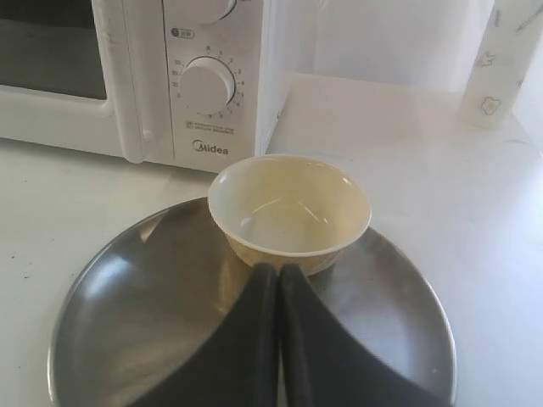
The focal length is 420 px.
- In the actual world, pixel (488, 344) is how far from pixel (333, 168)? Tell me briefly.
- It's about 6.7 inches.
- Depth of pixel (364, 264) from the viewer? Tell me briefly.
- About 12.6 inches.
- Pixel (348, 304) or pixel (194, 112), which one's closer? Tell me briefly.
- Pixel (348, 304) is in front.
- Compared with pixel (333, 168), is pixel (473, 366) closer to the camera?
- yes
